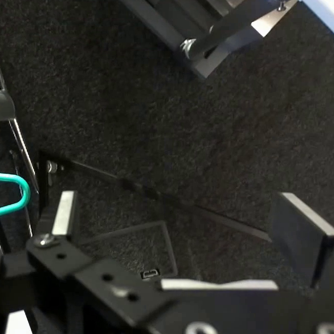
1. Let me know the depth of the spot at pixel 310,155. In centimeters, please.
I'd estimate 131.3 centimeters.
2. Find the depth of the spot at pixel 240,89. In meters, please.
Around 1.233 meters.
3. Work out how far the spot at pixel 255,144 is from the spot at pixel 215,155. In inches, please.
Approximately 5.6 inches.
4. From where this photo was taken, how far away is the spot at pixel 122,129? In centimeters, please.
Its depth is about 119.4 centimeters.
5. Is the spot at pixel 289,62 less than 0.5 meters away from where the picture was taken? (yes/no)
No.
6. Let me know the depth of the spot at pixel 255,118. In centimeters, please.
The camera is 125.8 centimeters from the spot at pixel 255,118.
